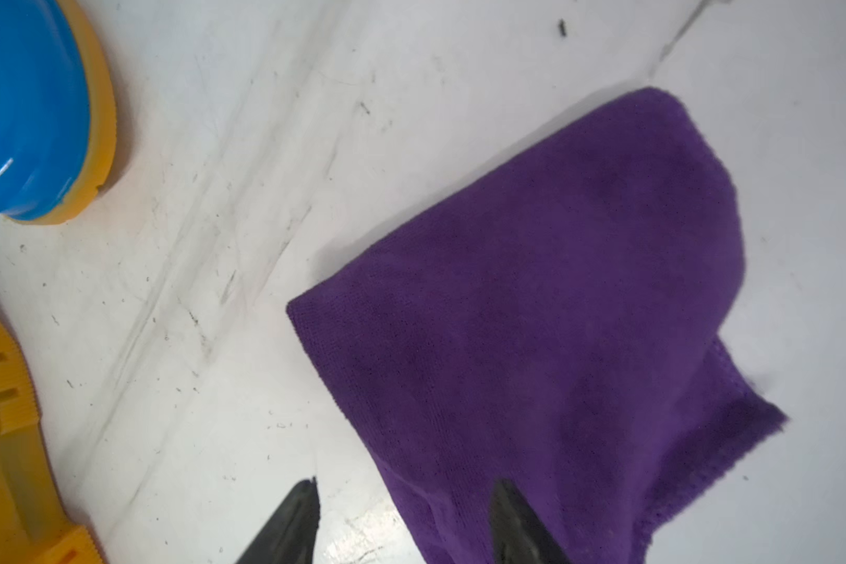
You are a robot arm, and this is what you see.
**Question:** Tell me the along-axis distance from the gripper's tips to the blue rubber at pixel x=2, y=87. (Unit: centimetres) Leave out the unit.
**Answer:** 8.2

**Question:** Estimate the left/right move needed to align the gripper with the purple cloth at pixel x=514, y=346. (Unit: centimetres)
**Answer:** right by 3.6

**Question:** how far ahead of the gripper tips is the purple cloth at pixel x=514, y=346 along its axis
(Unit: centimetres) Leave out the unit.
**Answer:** 4.0

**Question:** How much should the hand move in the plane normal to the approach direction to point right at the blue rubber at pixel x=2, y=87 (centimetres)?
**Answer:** left by 14.9; up by 9.5

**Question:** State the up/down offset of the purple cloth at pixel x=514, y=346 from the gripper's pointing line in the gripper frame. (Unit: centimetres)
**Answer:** up by 2.0

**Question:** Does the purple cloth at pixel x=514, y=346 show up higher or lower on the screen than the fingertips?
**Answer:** higher

